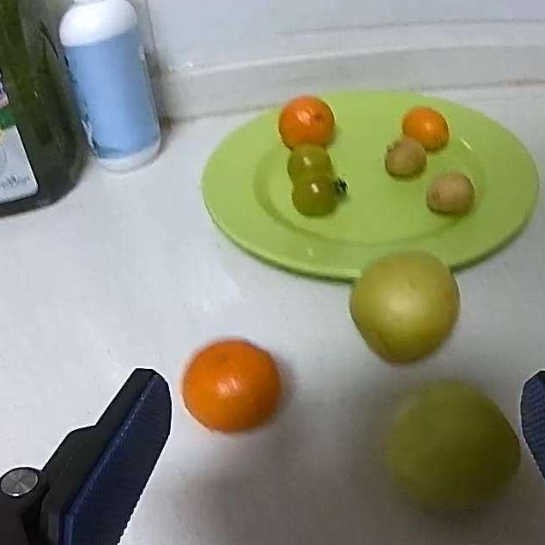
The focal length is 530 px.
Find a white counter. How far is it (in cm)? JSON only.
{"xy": [27, 305], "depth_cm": 27.8}
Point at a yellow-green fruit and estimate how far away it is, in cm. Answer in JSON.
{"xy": [404, 305], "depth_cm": 21.7}
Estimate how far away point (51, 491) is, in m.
0.068
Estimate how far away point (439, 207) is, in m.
0.313
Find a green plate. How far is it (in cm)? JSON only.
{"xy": [503, 211], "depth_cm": 30.7}
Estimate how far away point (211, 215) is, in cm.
31.1
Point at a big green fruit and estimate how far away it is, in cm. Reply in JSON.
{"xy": [451, 457], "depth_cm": 16.2}
